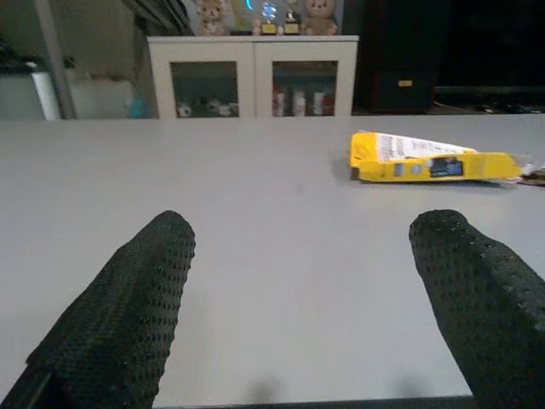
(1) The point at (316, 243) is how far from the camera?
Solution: 31.9 cm
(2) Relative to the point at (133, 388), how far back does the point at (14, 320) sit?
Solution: 16.7 cm
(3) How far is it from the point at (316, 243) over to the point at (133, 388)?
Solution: 26.4 cm
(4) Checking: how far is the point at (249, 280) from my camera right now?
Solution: 27.0 cm
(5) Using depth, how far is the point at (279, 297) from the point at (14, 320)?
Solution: 18.1 cm
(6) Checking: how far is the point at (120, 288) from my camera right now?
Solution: 6.5 cm
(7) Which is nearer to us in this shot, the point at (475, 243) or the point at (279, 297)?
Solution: the point at (475, 243)
